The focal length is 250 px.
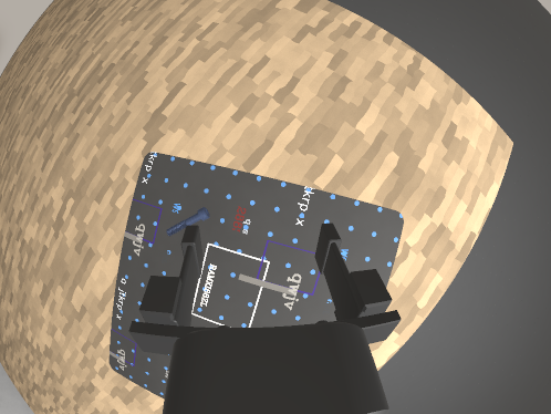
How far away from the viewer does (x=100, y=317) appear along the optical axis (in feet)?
0.80

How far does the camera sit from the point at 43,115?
27.9cm

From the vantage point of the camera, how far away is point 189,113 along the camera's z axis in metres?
0.25

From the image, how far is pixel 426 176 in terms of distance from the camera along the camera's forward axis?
0.743 ft

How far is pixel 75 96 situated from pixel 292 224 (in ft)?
1.26

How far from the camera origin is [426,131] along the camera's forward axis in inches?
9.02

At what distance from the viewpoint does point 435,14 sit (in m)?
1.15

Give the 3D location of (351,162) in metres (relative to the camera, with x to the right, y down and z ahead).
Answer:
(0.075, -0.043, 0.234)

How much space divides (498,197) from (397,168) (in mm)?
1472

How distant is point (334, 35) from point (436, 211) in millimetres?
231

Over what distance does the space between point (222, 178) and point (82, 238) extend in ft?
0.70

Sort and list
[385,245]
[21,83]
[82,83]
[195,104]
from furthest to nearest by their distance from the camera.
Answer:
[21,83], [82,83], [195,104], [385,245]

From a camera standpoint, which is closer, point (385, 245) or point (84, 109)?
point (385, 245)

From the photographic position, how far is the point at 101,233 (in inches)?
9.89

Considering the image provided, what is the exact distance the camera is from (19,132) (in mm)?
286

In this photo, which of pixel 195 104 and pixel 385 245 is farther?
pixel 195 104

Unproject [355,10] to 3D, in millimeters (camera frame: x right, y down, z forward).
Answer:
(564, -1259, 1195)
